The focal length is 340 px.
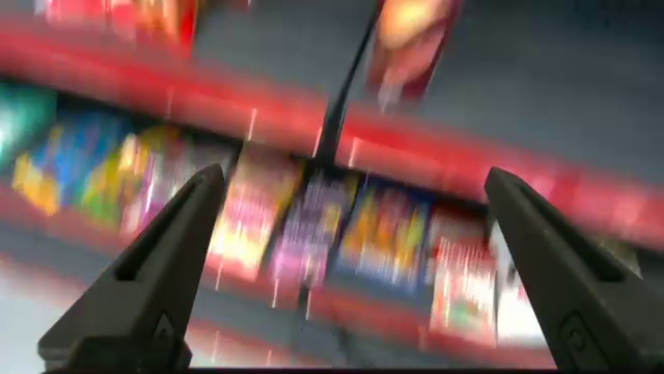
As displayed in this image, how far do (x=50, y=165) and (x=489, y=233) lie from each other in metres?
0.941

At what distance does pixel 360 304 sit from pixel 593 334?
56.4cm

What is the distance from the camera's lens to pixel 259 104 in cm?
32.3

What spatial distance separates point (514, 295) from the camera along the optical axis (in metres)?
0.626

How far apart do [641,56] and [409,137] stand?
1.371ft

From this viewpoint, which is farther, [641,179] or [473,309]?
[473,309]

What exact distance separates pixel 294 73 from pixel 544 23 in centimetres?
38.4

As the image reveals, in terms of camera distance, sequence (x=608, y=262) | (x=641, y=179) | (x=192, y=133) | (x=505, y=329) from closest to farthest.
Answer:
(x=608, y=262) < (x=641, y=179) < (x=505, y=329) < (x=192, y=133)

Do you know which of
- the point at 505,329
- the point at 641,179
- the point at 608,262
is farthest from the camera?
the point at 505,329

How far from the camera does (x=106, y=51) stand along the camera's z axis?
0.336m

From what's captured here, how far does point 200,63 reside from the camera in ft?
1.089

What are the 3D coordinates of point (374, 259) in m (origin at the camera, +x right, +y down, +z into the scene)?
(0.082, 0.121, 0.634)

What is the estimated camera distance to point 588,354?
0.076 m

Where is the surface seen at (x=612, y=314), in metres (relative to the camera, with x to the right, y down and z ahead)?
(0.059, 0.025, 0.070)

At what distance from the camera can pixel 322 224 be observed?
68.5 centimetres

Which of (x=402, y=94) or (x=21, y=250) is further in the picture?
(x=21, y=250)

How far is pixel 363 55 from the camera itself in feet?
1.214

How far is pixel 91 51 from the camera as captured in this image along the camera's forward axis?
0.337 metres

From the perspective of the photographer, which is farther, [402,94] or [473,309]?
[473,309]

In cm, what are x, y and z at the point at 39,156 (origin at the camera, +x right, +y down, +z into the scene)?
(-64.2, -8.5, 74.9)

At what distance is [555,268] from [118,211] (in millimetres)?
761

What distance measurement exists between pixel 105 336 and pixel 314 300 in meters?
0.581

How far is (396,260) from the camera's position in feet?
2.099
